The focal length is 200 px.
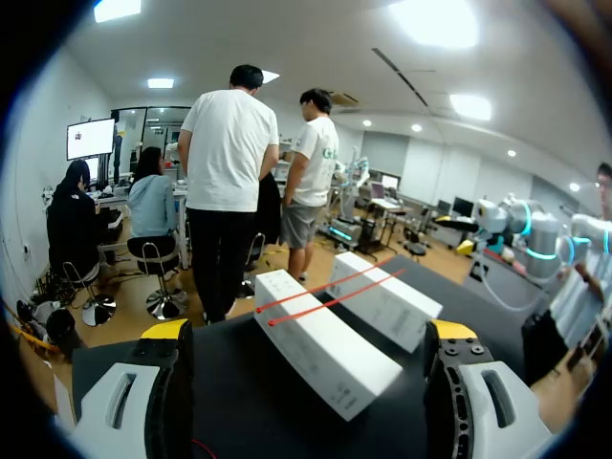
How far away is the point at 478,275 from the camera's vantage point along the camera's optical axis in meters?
1.266

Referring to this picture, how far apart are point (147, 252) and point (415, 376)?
1251 millimetres

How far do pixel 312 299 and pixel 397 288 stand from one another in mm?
197

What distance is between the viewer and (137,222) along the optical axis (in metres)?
0.824

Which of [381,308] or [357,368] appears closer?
[357,368]

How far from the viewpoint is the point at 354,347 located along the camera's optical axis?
236mm

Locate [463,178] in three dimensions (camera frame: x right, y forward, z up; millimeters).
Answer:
(3608, 3639, 1362)

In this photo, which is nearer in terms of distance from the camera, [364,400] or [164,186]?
[364,400]

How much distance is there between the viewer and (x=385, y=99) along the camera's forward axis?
2.882 metres

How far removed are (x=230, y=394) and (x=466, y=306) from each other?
0.744 m

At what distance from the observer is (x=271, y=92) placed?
346.4cm

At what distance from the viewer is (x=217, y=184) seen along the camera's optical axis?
31.89 inches

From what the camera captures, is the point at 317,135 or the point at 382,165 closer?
the point at 317,135

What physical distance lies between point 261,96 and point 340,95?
6.020 feet

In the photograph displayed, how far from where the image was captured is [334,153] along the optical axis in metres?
1.304

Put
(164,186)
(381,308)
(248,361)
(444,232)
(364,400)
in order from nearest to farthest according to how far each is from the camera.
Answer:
(364,400), (248,361), (381,308), (164,186), (444,232)

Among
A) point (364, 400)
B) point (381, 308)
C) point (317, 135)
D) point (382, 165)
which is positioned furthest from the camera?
point (382, 165)

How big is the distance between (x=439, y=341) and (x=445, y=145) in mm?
5444

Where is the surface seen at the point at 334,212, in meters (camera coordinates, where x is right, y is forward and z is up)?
(0.514, 4.321, 0.499)

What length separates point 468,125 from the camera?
7.601 feet

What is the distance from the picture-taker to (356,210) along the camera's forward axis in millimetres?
5099

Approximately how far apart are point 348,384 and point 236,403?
6.63 inches

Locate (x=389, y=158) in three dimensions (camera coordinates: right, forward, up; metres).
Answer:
(2.232, 5.101, 2.188)
